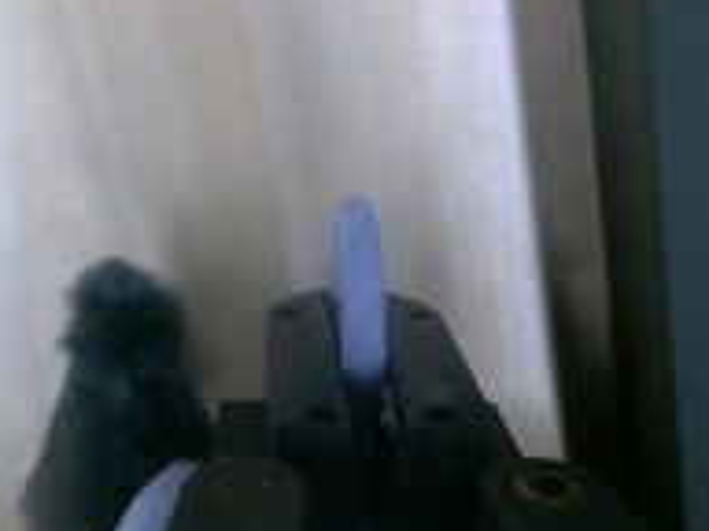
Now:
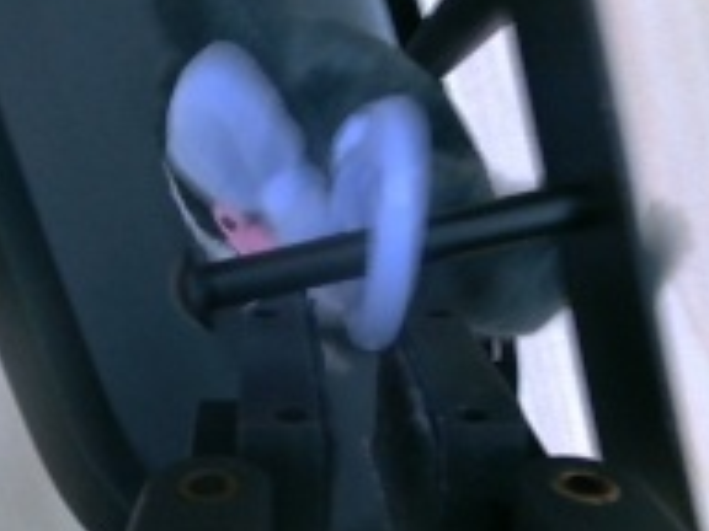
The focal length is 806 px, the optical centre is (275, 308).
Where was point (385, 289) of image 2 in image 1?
moved
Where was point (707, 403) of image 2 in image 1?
out of view
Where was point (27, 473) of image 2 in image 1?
out of view
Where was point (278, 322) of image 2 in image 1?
on the gripper
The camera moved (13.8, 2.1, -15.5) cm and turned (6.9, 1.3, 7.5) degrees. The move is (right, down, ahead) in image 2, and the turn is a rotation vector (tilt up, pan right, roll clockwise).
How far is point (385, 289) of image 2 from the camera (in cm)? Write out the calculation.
In image 1: it moved, so can't triangulate
Depth ≈ 8.6 cm
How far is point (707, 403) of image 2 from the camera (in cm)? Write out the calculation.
In image 1: out of view, so can't triangulate
Depth ≈ 27.1 cm
